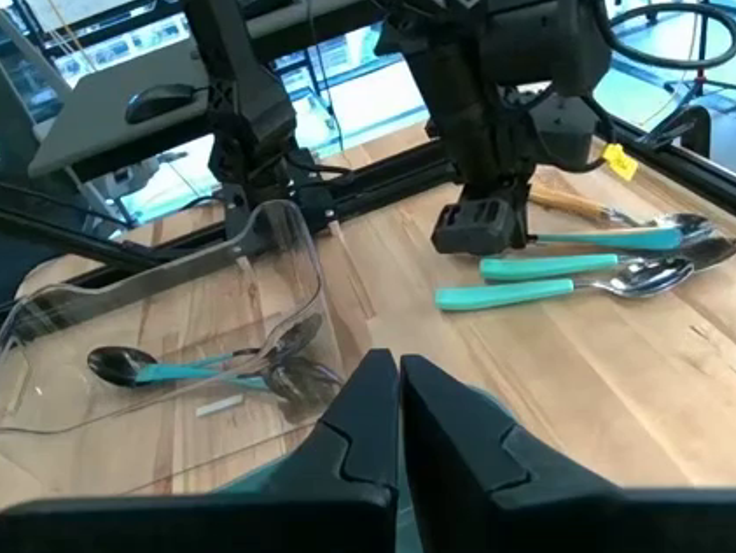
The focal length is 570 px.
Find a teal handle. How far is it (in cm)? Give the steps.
Position in the image: (455, 300)
Opposite edges: (435, 301), (571, 290)
Apparent size = sqrt((571 - 435)^2 + (301 - 290)^2) = 136 px
Actual size: about 10.8 cm
Distance = focal length * actual size / apparent size = 570 * 10.8 / 136 = 45.3 cm
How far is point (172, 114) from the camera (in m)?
0.94
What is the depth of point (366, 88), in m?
3.34
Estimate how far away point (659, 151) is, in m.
0.55
